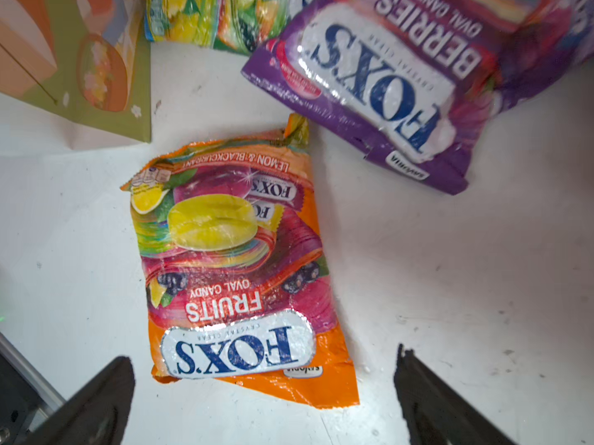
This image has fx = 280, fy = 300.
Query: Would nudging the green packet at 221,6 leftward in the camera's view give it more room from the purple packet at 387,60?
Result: Yes.
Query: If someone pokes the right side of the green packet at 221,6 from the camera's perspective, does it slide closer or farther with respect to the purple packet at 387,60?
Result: Farther.
